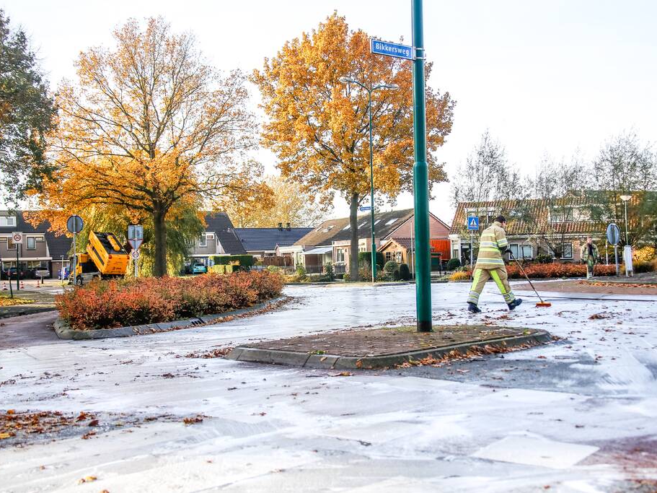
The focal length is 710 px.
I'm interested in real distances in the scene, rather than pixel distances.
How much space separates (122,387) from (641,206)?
3229 cm

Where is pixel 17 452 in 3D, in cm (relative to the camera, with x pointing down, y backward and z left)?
(149, -515, 225)

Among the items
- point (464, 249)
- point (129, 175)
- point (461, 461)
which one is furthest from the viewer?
point (464, 249)

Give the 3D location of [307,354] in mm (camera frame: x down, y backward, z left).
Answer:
(1301, -8560, 253)

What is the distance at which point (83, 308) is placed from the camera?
14595 millimetres

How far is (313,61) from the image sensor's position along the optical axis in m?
37.8

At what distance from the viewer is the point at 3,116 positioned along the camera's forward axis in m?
27.3

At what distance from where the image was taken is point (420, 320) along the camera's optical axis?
10.2 metres

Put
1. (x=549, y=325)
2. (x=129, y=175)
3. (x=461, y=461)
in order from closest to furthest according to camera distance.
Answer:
(x=461, y=461) < (x=549, y=325) < (x=129, y=175)

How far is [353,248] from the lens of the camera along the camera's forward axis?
41.0 metres

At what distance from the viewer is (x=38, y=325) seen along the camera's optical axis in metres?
17.1

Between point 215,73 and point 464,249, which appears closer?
point 215,73

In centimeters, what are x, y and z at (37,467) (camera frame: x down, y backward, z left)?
(146, -470, 192)

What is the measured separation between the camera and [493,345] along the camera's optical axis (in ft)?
29.6

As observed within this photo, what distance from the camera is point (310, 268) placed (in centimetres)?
6872

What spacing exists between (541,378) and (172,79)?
2959cm

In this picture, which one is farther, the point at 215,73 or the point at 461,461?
the point at 215,73

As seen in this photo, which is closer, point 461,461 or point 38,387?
point 461,461

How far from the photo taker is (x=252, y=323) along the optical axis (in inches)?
591

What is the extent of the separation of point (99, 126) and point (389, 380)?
2762cm

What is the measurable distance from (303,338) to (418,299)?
1.78m

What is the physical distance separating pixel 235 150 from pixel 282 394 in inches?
1075

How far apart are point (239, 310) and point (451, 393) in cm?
1257
